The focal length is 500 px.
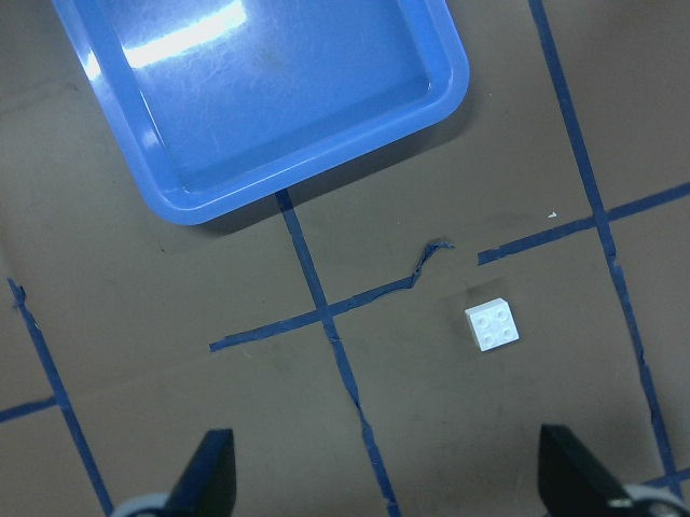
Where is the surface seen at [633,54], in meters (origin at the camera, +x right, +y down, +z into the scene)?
(0.221, -0.158, 0.389)

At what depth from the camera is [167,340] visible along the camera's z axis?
408 millimetres

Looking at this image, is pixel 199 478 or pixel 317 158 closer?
pixel 199 478

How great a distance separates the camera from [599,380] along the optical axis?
0.41 metres

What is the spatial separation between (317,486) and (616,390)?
0.26 meters

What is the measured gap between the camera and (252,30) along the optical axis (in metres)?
0.39

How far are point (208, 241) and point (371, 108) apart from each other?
0.17 meters

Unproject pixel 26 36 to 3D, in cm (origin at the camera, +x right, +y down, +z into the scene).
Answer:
(-25.4, -17.2, 38.7)

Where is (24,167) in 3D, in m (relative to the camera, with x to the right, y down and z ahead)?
(-0.261, -0.070, 0.395)

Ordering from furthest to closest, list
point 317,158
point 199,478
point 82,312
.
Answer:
point 82,312 → point 317,158 → point 199,478

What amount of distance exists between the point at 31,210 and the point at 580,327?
45.5 cm

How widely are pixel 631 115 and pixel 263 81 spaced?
0.957ft

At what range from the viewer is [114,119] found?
14.20 inches

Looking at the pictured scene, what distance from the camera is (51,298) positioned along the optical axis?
0.40 metres

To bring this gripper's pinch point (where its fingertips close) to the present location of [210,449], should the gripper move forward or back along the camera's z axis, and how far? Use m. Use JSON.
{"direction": "back", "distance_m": 0.029}

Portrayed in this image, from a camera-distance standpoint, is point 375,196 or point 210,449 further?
point 375,196

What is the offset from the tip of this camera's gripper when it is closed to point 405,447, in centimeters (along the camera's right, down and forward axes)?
(3.5, 10.1, 25.8)

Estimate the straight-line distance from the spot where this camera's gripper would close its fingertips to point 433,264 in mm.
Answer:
256

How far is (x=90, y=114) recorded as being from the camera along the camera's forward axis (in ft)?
1.29

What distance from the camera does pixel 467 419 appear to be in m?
0.41

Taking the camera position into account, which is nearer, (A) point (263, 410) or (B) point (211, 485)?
(B) point (211, 485)

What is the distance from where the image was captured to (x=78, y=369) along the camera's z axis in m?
0.41

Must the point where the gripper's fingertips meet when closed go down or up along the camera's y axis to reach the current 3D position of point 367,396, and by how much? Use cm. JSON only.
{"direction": "down", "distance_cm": 5.8}

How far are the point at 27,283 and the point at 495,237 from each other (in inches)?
15.00

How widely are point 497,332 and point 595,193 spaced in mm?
136

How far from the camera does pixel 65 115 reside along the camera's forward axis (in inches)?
15.45

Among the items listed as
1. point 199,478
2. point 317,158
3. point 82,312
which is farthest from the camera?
point 82,312
